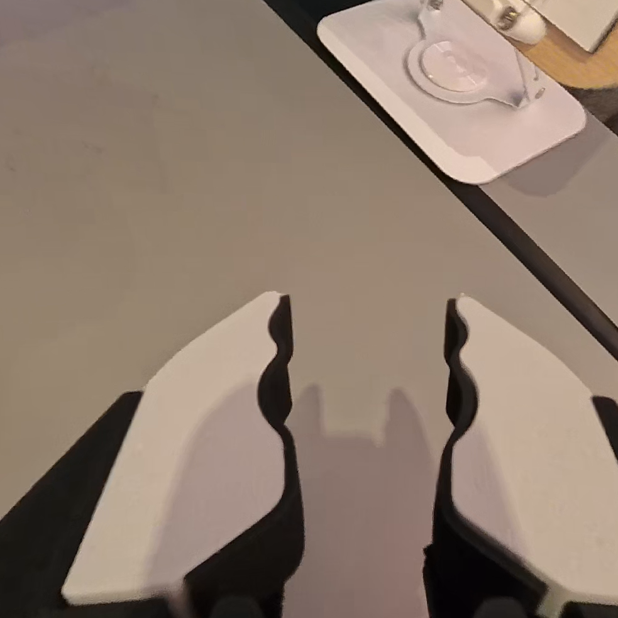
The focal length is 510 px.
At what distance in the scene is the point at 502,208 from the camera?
0.398 metres

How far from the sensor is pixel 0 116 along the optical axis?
0.425 meters

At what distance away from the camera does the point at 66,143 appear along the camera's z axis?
41.5cm

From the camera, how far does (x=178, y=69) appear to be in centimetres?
45.6

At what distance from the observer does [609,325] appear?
1.147 ft

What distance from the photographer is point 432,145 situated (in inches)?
16.60

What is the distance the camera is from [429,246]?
38.0 centimetres

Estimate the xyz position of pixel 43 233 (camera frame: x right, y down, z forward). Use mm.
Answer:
(-177, -50, 376)

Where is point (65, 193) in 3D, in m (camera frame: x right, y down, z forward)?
(-0.170, -0.080, 0.393)

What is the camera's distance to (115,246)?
14.67 inches

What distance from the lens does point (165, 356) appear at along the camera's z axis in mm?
335

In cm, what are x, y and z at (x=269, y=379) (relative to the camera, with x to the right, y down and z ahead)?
(-0.7, 1.4, 9.7)
